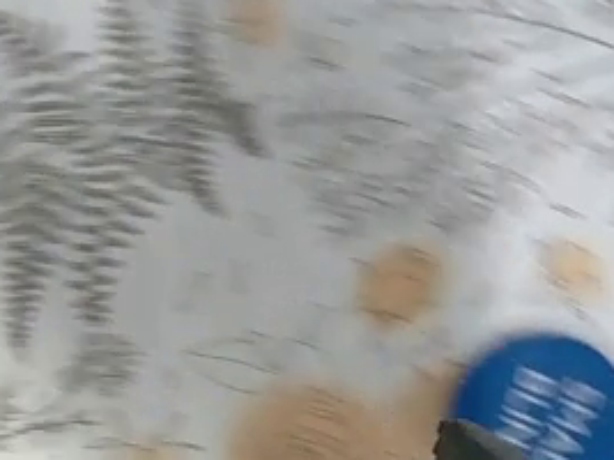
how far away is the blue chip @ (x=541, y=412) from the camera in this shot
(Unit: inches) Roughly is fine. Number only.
10
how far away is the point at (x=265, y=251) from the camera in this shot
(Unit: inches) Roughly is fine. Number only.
11
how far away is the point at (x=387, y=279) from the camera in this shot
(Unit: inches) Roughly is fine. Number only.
11
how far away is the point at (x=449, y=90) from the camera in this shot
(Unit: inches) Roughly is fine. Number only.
11
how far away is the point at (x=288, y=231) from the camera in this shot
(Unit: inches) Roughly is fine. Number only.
11
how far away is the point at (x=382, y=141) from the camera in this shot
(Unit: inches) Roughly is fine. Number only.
11
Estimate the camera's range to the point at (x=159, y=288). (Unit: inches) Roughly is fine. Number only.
11
